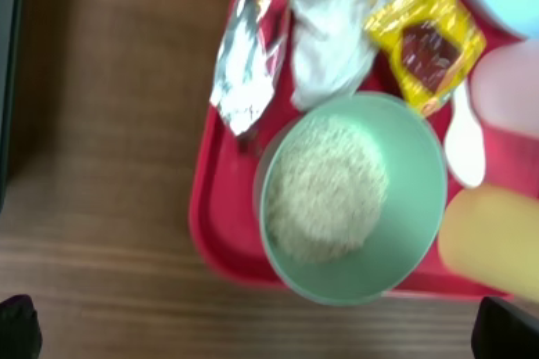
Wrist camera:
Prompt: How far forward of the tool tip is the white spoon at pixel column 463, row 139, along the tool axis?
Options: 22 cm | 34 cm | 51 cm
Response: 22 cm

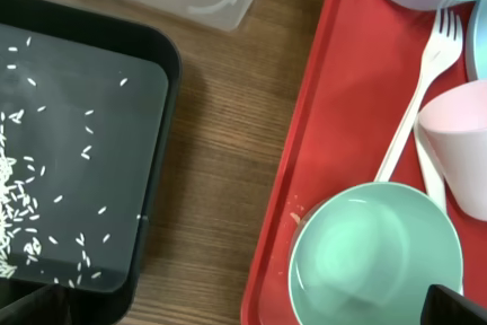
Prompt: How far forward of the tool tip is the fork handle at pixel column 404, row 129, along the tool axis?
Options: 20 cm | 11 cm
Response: 20 cm

